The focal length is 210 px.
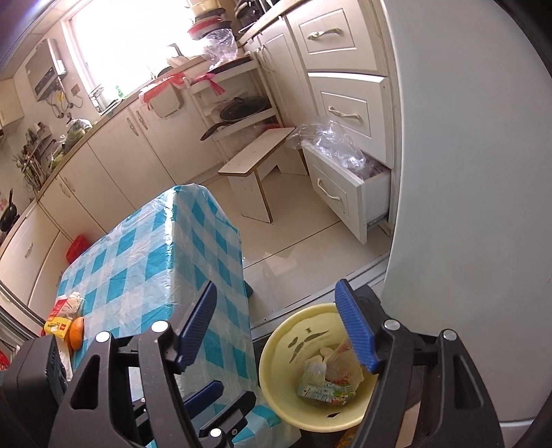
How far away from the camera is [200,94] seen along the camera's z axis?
2.781 feet

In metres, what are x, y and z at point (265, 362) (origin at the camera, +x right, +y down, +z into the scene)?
(-0.017, 0.212, 0.298)

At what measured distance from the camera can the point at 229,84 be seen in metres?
0.952

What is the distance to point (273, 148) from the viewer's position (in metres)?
0.792

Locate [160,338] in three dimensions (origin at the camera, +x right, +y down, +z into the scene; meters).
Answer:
(-0.043, 0.040, 0.063)

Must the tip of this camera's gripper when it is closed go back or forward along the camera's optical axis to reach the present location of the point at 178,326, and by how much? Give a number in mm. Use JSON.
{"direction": "back", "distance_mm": 57}

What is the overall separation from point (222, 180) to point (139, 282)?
112.9 cm

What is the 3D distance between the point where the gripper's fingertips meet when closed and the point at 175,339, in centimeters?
7.4

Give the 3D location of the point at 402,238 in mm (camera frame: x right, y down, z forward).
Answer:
(186, 11, 273)

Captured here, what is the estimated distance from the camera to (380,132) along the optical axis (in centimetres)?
39.3

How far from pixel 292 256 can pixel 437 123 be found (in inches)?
25.57

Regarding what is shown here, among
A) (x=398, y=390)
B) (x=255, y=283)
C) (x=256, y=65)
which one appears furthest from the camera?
(x=256, y=65)

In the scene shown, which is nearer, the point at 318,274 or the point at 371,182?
the point at 371,182

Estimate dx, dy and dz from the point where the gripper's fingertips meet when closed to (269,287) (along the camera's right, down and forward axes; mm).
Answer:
(-23, 151, 563)

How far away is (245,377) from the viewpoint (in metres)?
0.311

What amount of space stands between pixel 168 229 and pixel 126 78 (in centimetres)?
174.6

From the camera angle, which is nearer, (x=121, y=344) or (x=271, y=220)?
(x=121, y=344)

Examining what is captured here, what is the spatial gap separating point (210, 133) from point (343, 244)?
0.772m

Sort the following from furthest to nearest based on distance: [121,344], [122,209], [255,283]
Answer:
[122,209] → [255,283] → [121,344]

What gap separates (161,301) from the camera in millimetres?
218

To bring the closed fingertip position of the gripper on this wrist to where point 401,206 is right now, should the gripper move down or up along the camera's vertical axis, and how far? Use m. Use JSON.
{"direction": "up", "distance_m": 0.069}

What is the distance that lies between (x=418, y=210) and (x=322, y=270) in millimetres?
483

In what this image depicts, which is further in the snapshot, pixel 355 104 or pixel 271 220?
pixel 271 220

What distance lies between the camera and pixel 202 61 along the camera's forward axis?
841mm

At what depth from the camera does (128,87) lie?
3.570 feet

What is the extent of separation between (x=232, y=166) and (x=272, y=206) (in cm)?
26.7

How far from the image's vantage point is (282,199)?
38.20 inches
